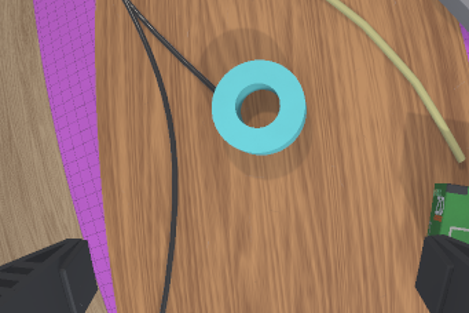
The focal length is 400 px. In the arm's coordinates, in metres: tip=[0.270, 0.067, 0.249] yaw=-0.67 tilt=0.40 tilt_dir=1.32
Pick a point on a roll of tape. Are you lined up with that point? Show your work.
Roll of tape: at (246, 86)
Going straight down, the gripper lands at: (301, 216)
Error right in the image ≈ -0.035 m
Error up in the image ≈ 0.094 m
Image right, in the arm's axes = (cos(yaw), sin(yaw)) = (cos(-0.67), sin(-0.67)) = (0.784, -0.621)
Image up, in the arm's axes = (-sin(yaw), cos(yaw)) = (0.621, 0.784)
Move = error right × image right + error up × image up = -0.035 × (0.784, -0.621) + 0.094 × (0.621, 0.784) = (0.031, 0.095) m
Target = tip + move = (0.270, 0.067) + (0.031, 0.095) = (0.301, 0.162) m
Distance to move = √(0.031² + 0.095²) = 0.100 m
Lined up (within 0.02 m)? 0.100 ≥ 0.02, so no
